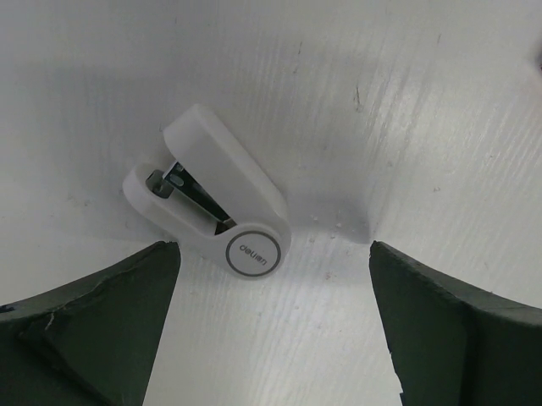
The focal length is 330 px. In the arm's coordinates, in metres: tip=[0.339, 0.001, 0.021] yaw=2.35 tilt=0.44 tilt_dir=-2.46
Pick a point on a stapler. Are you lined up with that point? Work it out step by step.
Stapler: pixel (209, 196)
Where the gripper would land: (271, 246)
Error right in the image ≈ -0.026 m
Error up in the image ≈ 0.027 m
Image right, in the arm's axes = (cos(yaw), sin(yaw)) = (cos(2.35), sin(2.35)) = (-0.703, 0.711)
Image up, in the arm's axes = (-sin(yaw), cos(yaw)) = (-0.711, -0.703)
Move = error right × image right + error up × image up = -0.026 × (-0.703, 0.711) + 0.027 × (-0.711, -0.703) = (-0.001, -0.037) m
Target = tip + move = (0.339, 0.001) + (-0.001, -0.037) = (0.338, -0.036) m
Length of the move = √((-0.001)² + (-0.037)²) = 0.037 m
Lined up (within 0.02 m)? 0.037 ≥ 0.02, so no
